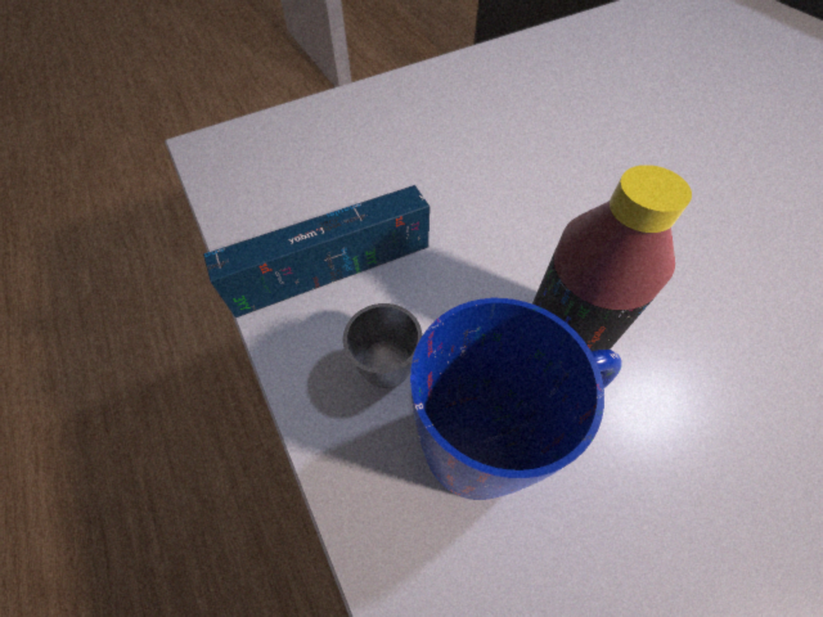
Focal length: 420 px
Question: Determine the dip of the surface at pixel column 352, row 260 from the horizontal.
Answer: 90°

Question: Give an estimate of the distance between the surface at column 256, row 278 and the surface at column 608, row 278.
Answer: 22.0 cm

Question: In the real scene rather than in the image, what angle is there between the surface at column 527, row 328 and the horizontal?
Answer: 88°

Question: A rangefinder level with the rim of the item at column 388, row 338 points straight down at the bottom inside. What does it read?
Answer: 3.5 cm

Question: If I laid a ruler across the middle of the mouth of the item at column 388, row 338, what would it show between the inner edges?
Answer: 4.4 cm

